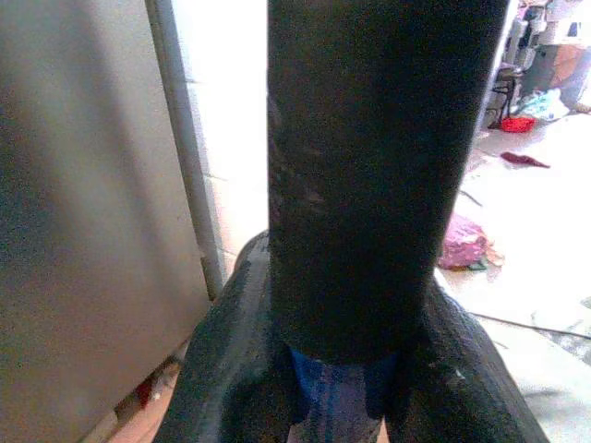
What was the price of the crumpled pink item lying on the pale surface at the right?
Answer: The photo cannot show that
3 centimetres: is the spot at 332,396 farther than that from the camera?
Answer: Yes
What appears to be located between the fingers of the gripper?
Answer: A dark object, blue towards the bottom
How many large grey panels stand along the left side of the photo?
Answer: There is one large grey panel.
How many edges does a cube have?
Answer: Twelve edges
Estimate the real-world distance between the spot at 332,396 and the spot at 574,300. (Unit: cm)
Answer: I get 146.8 centimetres.
